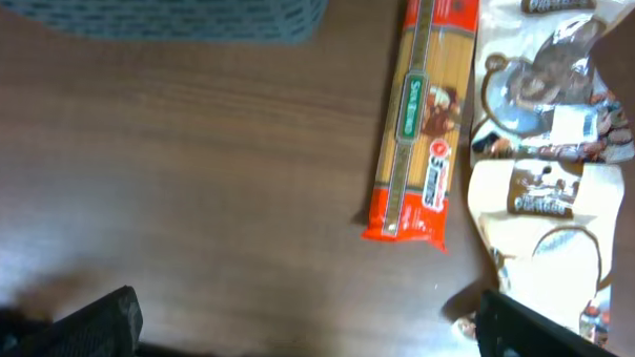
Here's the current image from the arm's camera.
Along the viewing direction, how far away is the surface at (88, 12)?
Estimated at 33.8 cm.
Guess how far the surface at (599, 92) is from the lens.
Around 36.9 cm.
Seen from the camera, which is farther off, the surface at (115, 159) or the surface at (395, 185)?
The surface at (115, 159) lies farther out.
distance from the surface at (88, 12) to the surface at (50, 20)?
Roughly 7.4 cm.
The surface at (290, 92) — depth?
Roughly 42.5 cm from the viewpoint.
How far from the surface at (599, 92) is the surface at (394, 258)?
Around 28.3 cm.
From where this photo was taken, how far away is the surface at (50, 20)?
I'd estimate 37.1 cm.
